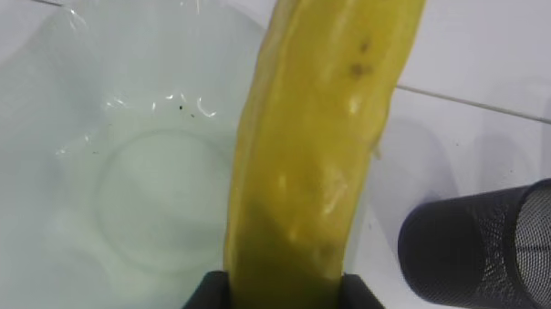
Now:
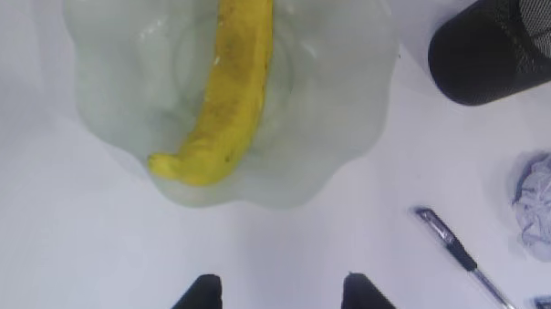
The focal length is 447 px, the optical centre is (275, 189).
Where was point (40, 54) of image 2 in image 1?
out of view
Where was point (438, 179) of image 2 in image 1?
out of view
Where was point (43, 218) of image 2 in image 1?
out of view
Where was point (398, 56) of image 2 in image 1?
[369, 226]
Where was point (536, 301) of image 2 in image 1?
out of view
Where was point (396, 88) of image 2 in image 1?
[359, 260]
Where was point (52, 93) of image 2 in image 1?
out of view
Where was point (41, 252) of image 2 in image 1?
out of view
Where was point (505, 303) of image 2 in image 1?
out of view
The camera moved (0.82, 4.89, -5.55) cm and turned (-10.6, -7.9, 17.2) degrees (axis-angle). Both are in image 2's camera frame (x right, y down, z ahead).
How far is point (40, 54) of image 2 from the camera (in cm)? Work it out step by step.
Same point in image 1: out of view, so can't triangulate
Estimated depth: about 31.2 cm
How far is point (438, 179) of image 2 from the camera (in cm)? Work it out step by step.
Same point in image 1: out of view, so can't triangulate
Estimated depth: about 37.3 cm
